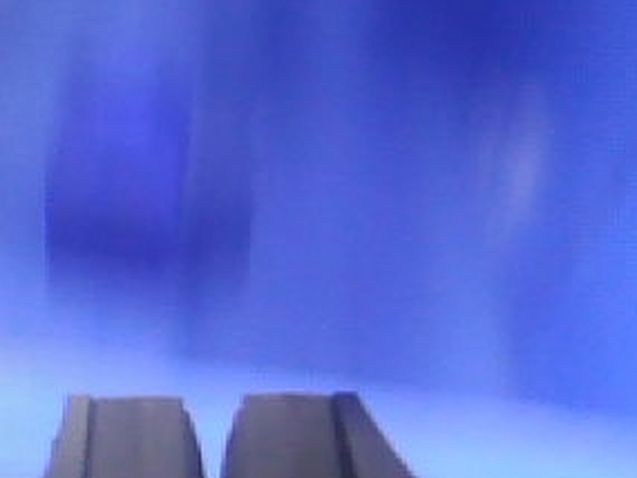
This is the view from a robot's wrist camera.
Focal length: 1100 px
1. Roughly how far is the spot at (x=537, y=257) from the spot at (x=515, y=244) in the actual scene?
Approx. 2.0 cm
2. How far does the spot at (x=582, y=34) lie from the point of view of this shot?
Approx. 40.0 cm
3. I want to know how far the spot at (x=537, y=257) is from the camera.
Approx. 41.5 cm
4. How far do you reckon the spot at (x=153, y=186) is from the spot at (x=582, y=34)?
Approx. 16.1 cm
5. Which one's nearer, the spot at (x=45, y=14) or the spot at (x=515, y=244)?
The spot at (x=515, y=244)
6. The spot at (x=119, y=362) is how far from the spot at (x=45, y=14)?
Approx. 19.3 cm
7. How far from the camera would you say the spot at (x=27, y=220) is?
Approx. 42.4 cm
